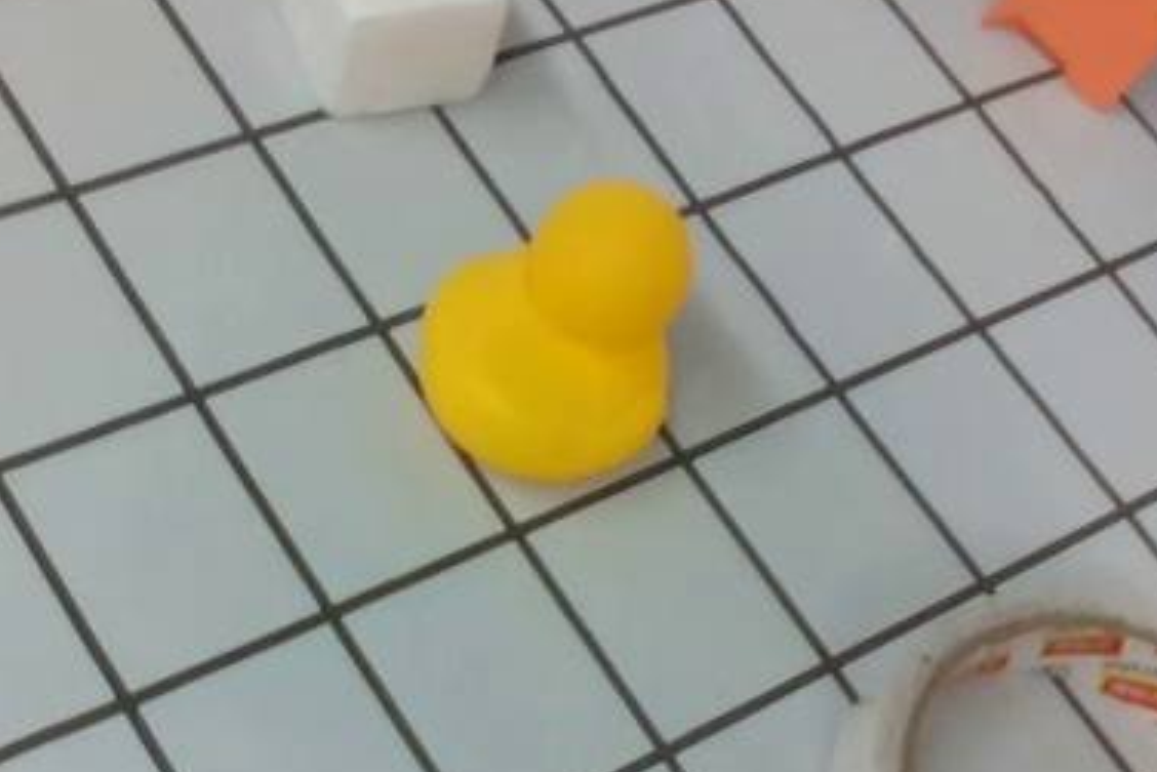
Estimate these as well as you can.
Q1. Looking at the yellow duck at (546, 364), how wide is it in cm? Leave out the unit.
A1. 5.2

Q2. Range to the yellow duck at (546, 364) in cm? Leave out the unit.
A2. 32.9

